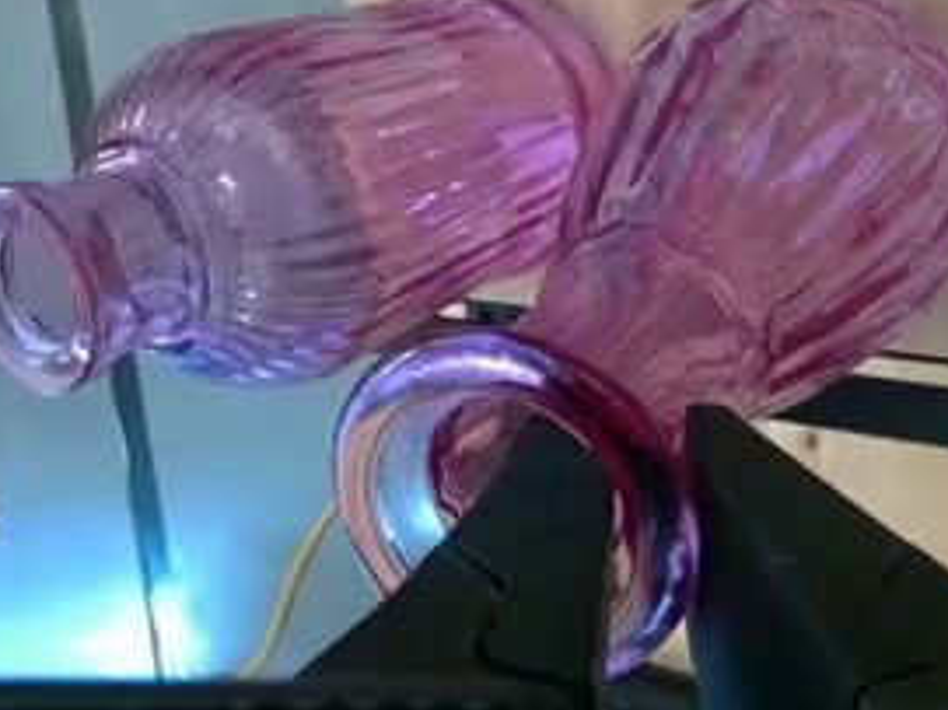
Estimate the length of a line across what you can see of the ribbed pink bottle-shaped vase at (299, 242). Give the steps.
Actual size ≈ 5.6 cm
Endpoints: (253, 24), (327, 373)
Apparent size = sqrt((327 - 253)^2 + (373 - 24)^2) = 357 px
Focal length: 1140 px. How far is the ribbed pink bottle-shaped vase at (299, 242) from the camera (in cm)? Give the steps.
Distance = focal length * actual size / apparent size = 1140 * 5.6 / 357 = 17.9 cm
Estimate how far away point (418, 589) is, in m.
0.070
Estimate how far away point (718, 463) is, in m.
0.091
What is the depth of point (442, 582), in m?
0.070
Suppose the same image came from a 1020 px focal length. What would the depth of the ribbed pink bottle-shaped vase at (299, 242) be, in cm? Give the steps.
Distance = focal length * actual size / apparent size = 1020 * 5.6 / 357 = 16.0 cm
